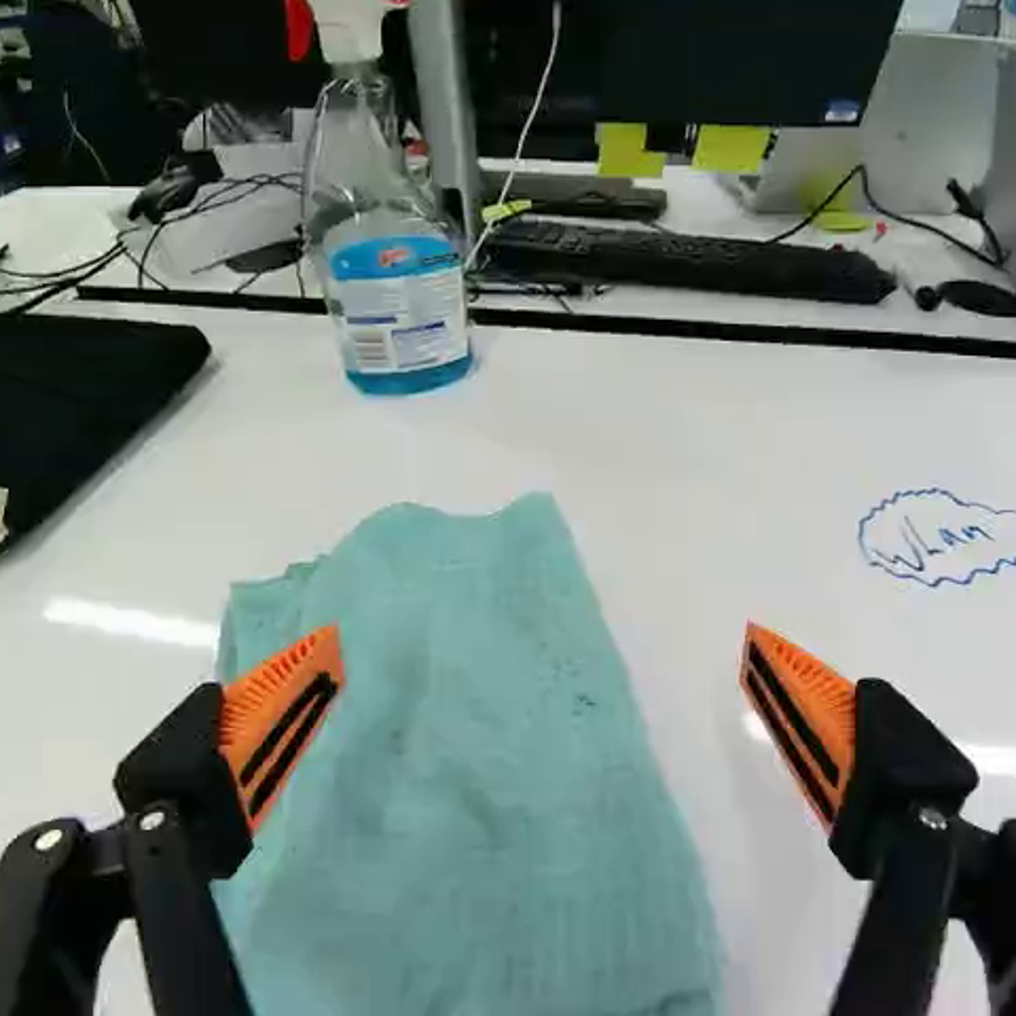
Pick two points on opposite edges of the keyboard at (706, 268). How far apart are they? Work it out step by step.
Actual span ≈ 43.8 cm
Edge pixels: (485, 246), (896, 287)
Apparent span = sqrt((896 - 485)^2 + (287 - 246)^2) = 413 px
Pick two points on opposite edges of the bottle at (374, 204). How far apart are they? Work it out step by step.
Actual span ≈ 8.4 cm
Edge pixels: (305, 226), (420, 190)
Apparent span = sqrt((420 - 305)^2 + (226 - 190)^2) = 121 px
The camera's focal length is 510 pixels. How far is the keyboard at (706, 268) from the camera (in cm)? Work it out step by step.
Distance from the camera = focal length * actual span / apparent span = 510 * 43.8 / 413 = 54.1 cm
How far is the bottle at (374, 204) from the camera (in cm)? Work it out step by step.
Distance from the camera = focal length * actual span / apparent span = 510 * 8.4 / 121 = 35.4 cm
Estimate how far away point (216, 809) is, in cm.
11.4
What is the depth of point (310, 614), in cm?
25.4
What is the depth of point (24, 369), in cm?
36.1
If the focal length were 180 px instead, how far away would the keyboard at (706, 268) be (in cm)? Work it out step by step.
Distance from the camera = focal length * actual span / apparent span = 180 * 43.8 / 413 = 19.1 cm
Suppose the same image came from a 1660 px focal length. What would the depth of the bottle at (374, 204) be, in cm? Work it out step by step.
Distance from the camera = focal length * actual span / apparent span = 1660 * 8.4 / 121 = 115.2 cm
